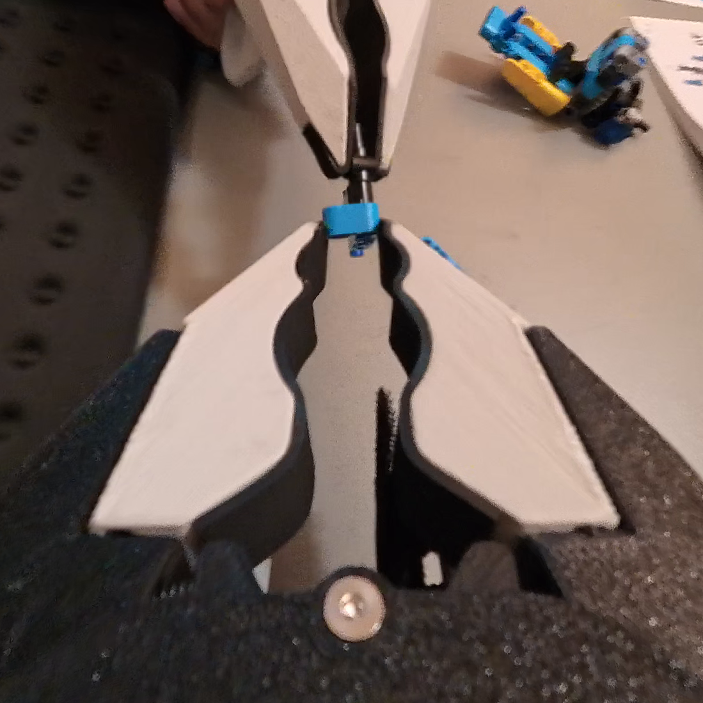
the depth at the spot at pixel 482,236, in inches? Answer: I'd say 8.9 in.
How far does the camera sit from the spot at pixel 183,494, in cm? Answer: Close to 7.0 cm.
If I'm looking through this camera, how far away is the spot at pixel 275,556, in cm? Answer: Somewhere near 17.0 cm.
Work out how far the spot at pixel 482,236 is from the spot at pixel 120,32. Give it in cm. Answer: That's roughly 18.4 cm.
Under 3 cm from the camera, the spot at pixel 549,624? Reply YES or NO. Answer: NO
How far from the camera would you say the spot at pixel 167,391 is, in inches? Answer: Roughly 3.3 in from the viewpoint.
